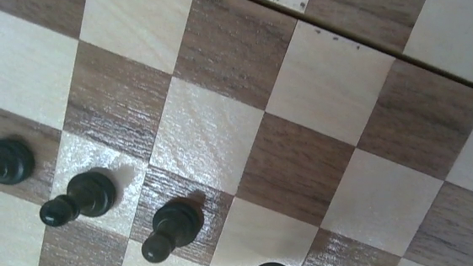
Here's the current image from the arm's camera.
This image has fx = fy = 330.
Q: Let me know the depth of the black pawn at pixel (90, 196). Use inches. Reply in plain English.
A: Around 4.1 inches.
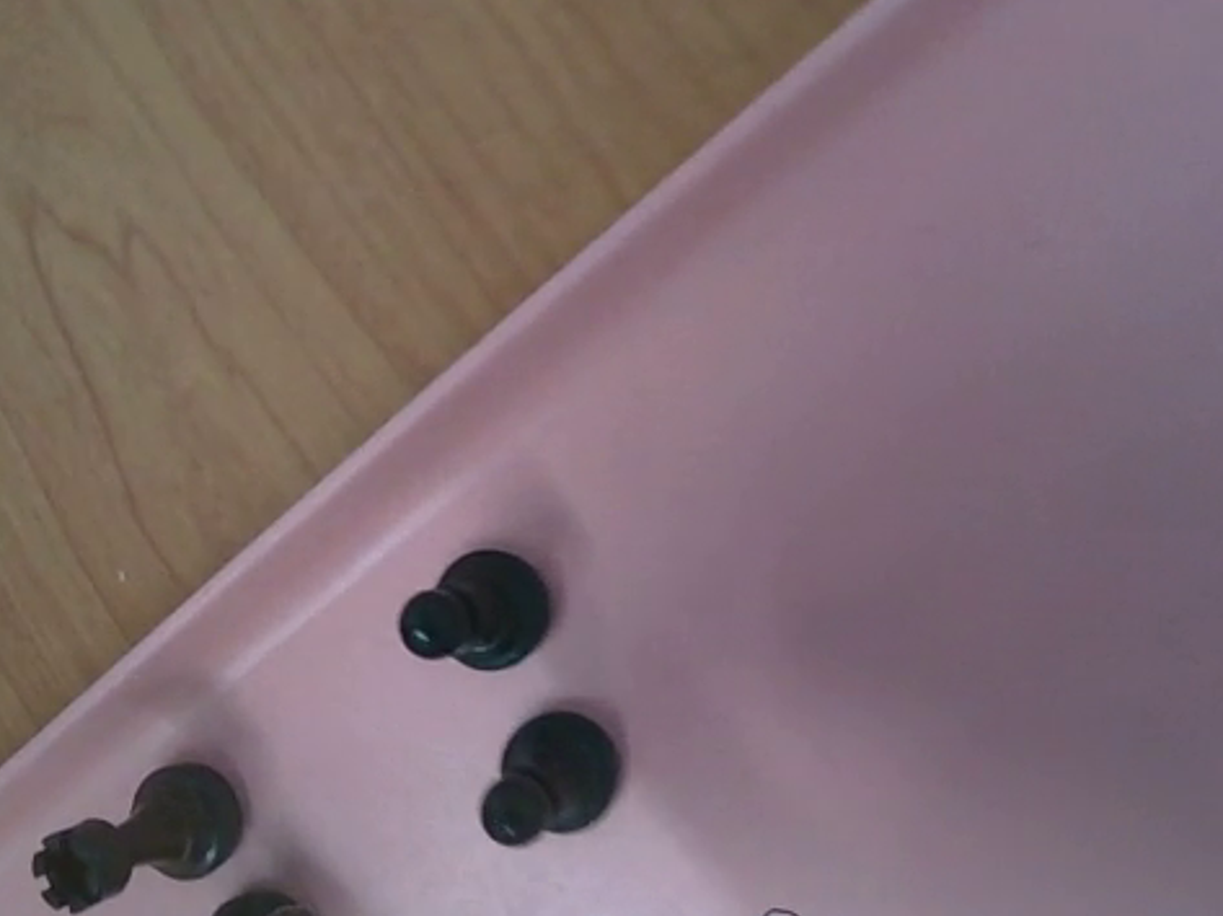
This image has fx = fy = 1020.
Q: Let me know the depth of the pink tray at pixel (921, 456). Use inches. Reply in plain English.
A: Around 4.6 inches.
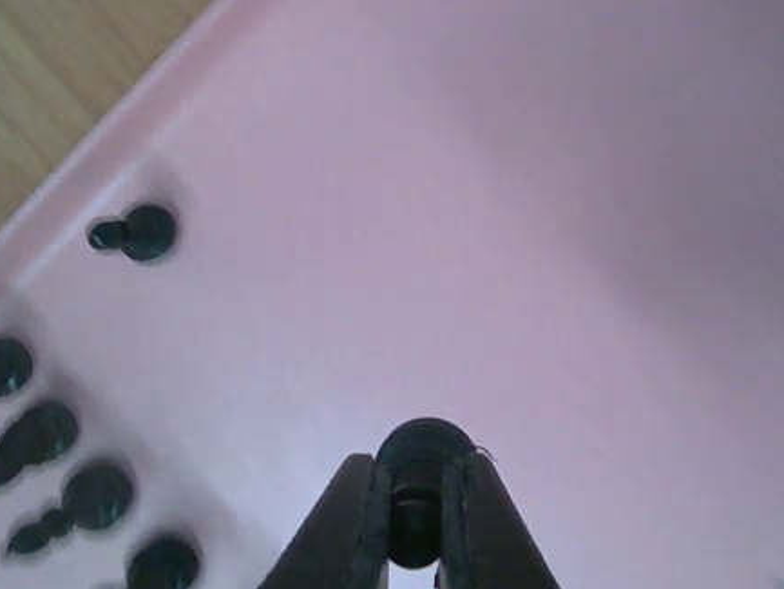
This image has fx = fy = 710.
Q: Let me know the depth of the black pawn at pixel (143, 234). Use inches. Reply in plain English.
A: Around 7.0 inches.
